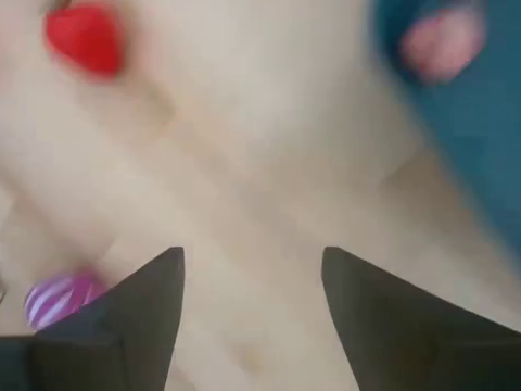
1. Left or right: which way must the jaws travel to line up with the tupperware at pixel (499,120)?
right
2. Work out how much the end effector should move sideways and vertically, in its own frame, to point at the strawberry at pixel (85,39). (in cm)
left 8.1 centimetres / up 6.8 centimetres
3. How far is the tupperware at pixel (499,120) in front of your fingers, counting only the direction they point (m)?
about 0.053 metres
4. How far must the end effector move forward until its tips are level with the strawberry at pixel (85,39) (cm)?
about 9.6 centimetres
